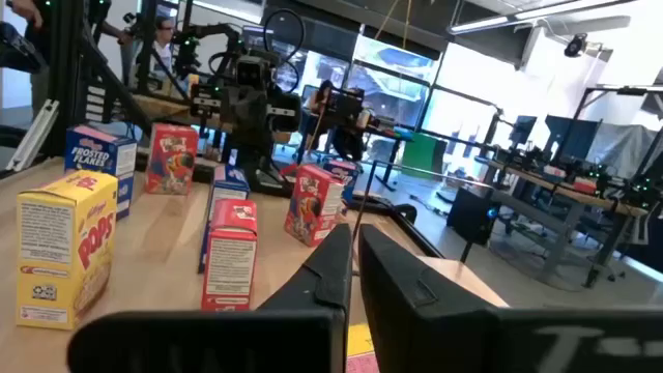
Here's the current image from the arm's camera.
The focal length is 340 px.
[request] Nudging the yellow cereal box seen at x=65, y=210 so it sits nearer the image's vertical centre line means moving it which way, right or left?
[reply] right
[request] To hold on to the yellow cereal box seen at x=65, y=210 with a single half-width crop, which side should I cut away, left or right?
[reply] right
